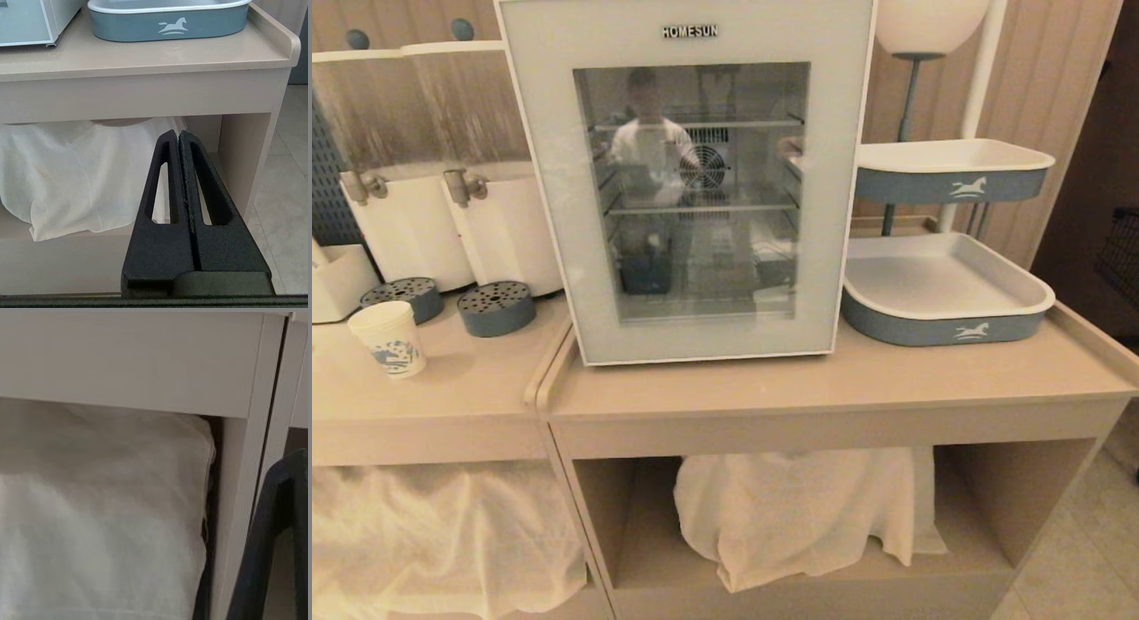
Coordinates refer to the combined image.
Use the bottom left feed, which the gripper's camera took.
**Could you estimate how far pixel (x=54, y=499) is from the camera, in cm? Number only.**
72.6

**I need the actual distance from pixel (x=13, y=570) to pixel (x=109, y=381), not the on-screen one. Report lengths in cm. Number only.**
30.6

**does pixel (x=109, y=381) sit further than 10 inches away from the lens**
Yes.

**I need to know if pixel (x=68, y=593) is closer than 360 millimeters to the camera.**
No.

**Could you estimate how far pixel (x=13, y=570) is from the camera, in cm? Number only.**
73.4

